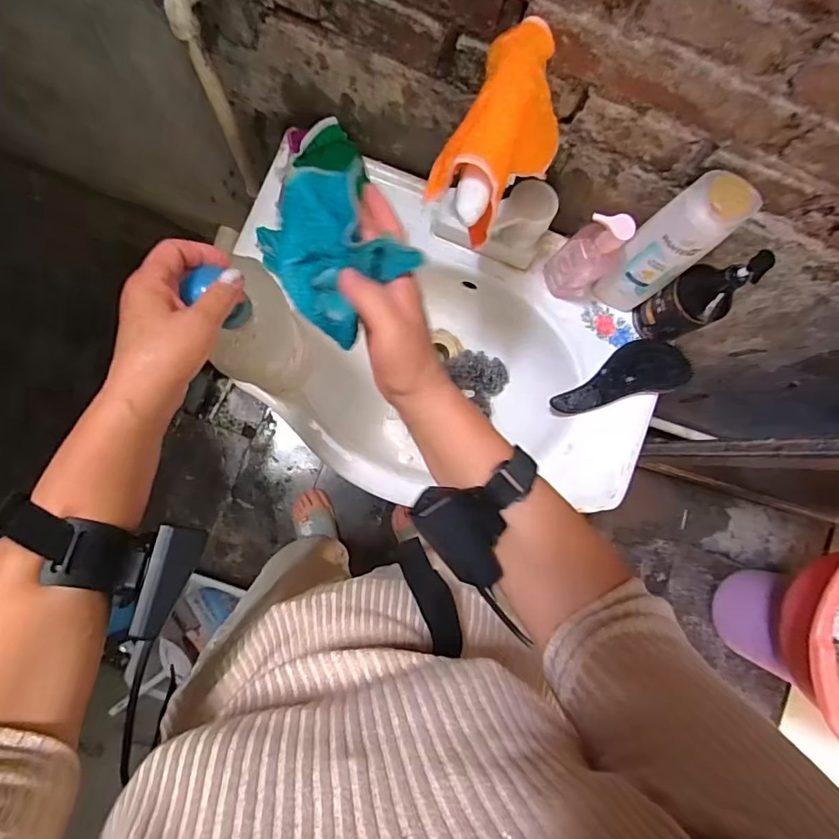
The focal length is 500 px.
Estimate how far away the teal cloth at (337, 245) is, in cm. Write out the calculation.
Edge pixels: (289, 171), (411, 273)
Physical span parallel to the image plane ~ 11.6 cm
Apparent span = sqrt((411 - 289)**2 + (273 - 171)**2) = 159 px
Depth = focal length * physical span / apparent span = 500 * 11.6 / 159 = 36.5 cm
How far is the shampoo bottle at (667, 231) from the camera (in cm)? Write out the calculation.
Edge pixels: (599, 302), (747, 181)
Physical span parallel to the image plane ~ 22.1 cm
Apparent span = sqrt((747 - 599)**2 + (302 - 181)**2) = 191 px
Depth = focal length * physical span / apparent span = 500 * 22.1 / 191 = 57.9 cm
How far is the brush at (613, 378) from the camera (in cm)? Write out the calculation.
Edge pixels: (549, 401), (691, 366)
Physical span parallel to the image plane ~ 19.5 cm
Apparent span = sqrt((691 - 549)**2 + (401 - 366)**2) = 146 px
Depth = focal length * physical span / apparent span = 500 * 19.5 / 146 = 66.8 cm
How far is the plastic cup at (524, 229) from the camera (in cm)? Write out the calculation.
Edge pixels: (541, 179), (501, 262)
Physical span parallel to the image plane ~ 11.4 cm
Apparent span = sqrt((541 - 501)**2 + (262 - 179)**2) = 92 px
Depth = focal length * physical span / apparent span = 500 * 11.4 / 92 = 62.0 cm
